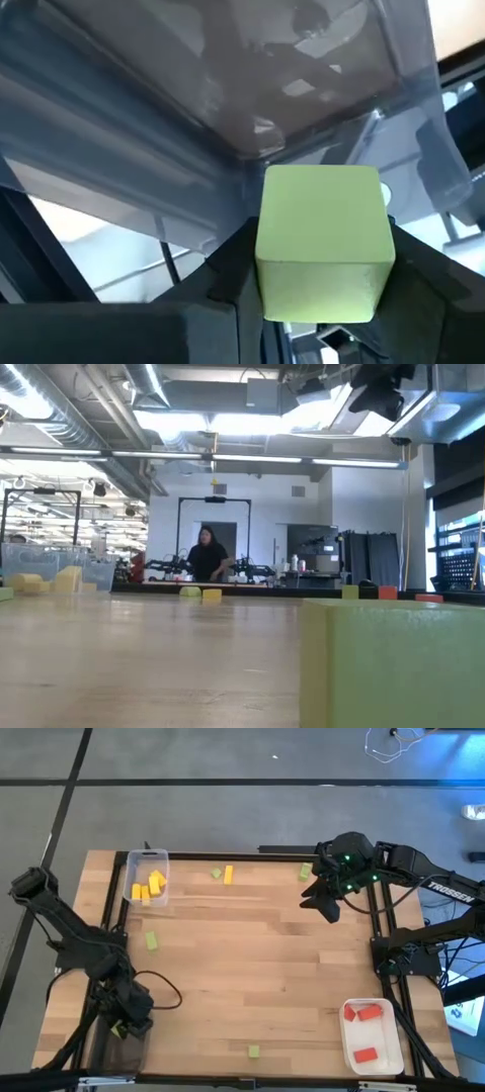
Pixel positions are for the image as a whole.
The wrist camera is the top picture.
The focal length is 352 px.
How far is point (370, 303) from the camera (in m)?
0.083
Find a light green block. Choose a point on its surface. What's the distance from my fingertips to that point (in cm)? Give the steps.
Where the fingertips would meet: at (310, 234), depth ~ 11.0 cm
Light green block: at (324, 240), depth ~ 7.8 cm
Forward = object depth - fingertip depth = 7.8 - 11.0 = -3.2 cm
Right of the fingertips ~ 0.0 cm
Down from the fingertips ~ -0.4 cm
Straight-line distance = sqrt(forward**2 + right**2 + down**2) = sqrt((-3.2)**2 + 0.0**2 + (-0.4)**2) = 3.2 cm
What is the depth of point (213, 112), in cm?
20.7
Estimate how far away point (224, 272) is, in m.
0.069
